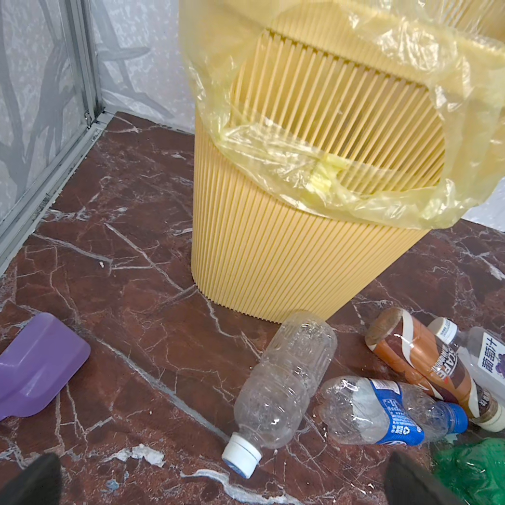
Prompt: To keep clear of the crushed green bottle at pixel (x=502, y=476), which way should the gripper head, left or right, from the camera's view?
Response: left

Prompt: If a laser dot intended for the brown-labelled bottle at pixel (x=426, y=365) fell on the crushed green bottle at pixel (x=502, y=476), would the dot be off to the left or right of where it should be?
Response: right

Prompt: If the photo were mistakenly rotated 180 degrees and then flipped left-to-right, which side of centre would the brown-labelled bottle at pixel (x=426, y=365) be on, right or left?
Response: right

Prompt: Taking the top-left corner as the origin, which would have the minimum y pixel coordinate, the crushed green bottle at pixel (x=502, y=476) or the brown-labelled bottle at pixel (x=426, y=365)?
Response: the brown-labelled bottle

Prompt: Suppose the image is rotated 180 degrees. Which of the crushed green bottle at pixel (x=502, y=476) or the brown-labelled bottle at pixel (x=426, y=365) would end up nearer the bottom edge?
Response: the brown-labelled bottle

